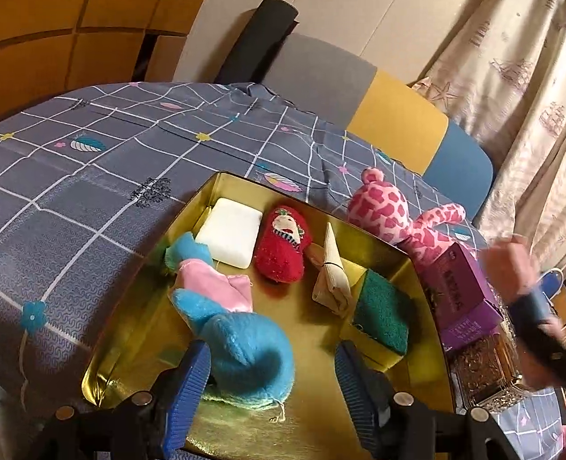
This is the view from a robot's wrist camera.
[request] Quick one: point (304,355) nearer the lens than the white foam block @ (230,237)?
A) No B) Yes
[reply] B
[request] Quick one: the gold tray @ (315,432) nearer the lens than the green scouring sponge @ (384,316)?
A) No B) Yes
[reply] B
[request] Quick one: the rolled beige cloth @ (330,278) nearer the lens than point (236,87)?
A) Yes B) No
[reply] A
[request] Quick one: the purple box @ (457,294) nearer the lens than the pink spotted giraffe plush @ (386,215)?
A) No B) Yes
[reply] B
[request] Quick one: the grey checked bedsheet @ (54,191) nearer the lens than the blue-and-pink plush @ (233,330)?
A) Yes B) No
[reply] B
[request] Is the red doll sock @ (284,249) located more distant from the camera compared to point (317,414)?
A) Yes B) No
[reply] A
